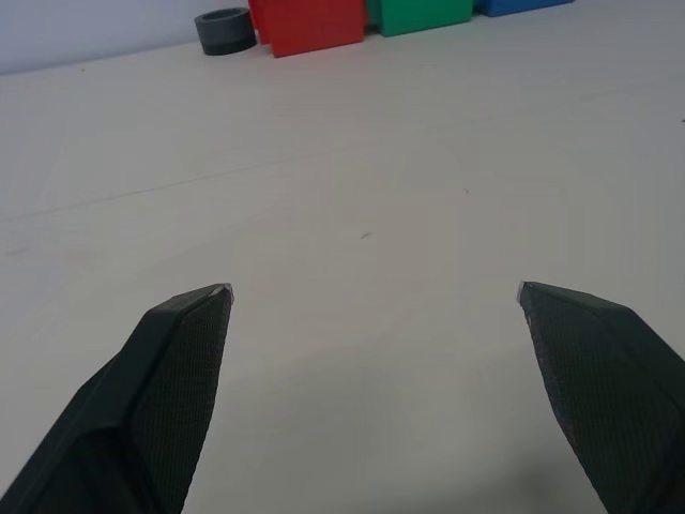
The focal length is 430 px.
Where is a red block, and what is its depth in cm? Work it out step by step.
Location: (301, 26)
Edge pixels: (265, 28), (363, 28)
Size in pixels = 363 - 265 = 98 px
Actual size ≈ 10.4 cm
Distance from the camera = focal length × actual size / size in pixels = 430 × 10.4 / 98 = 45.6 cm
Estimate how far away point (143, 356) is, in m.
0.07
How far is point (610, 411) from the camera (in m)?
0.07
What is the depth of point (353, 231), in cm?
20.8
